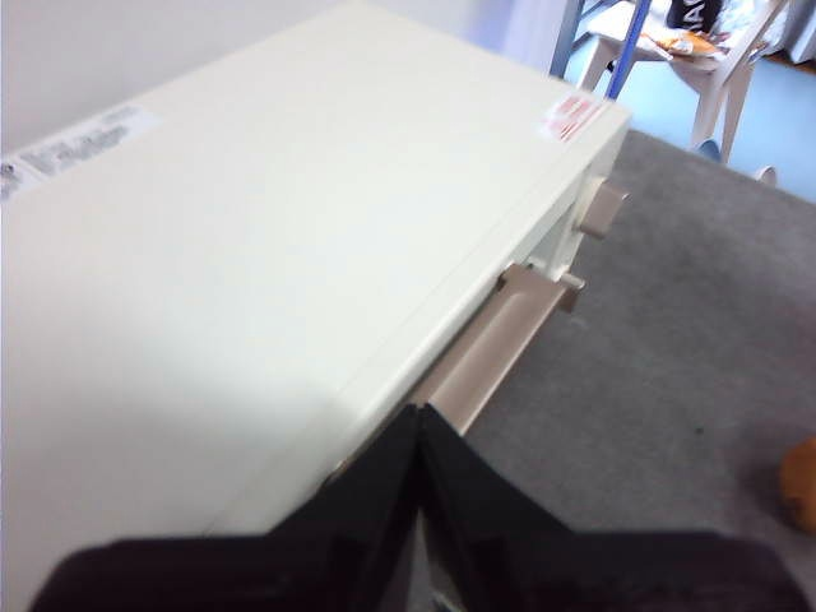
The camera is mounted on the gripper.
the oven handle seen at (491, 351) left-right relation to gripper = Right.
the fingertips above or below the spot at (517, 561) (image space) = Above.
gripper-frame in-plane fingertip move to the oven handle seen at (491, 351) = Right: 27 mm, down: 23 mm.
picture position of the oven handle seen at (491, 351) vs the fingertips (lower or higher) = Higher.
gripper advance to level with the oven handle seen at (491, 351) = 98 mm.
